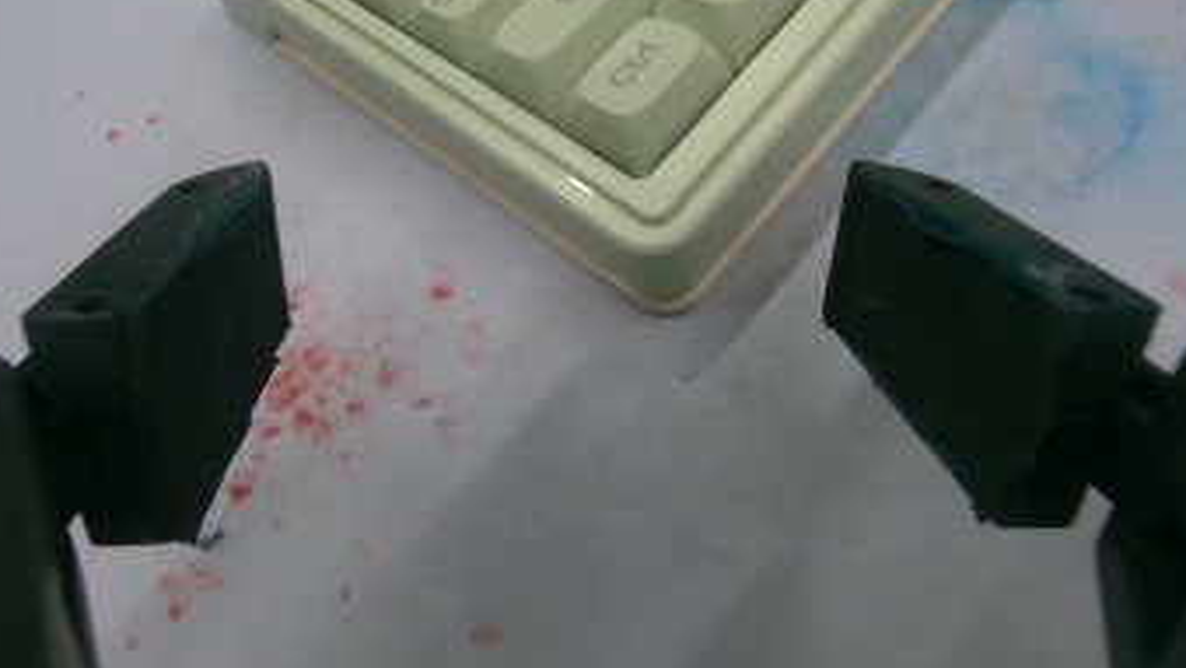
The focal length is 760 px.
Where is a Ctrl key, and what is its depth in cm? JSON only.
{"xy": [659, 75], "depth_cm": 11.1}
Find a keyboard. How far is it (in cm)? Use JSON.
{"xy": [617, 15], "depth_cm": 12.1}
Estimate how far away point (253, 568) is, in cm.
12.8
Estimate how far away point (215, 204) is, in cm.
9.1
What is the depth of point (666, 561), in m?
0.11
